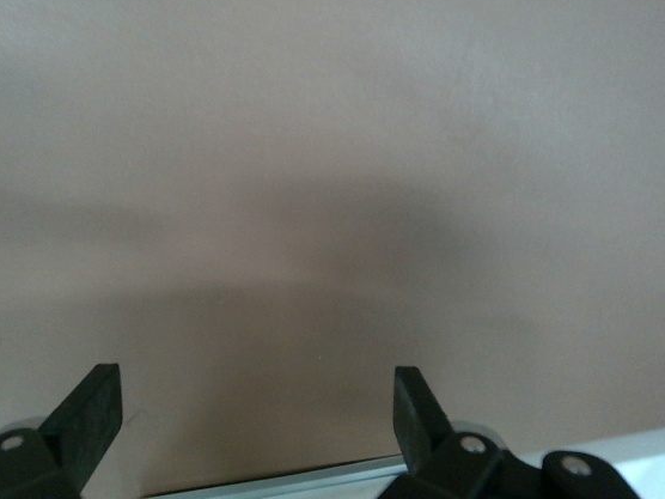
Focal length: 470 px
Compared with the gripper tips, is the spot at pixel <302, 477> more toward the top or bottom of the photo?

bottom

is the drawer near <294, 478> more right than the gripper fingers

yes

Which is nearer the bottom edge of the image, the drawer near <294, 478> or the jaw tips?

the drawer near <294, 478>

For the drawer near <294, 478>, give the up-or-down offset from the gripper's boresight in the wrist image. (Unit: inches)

down by 7.5 inches

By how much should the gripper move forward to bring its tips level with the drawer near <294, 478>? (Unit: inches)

9.0 inches

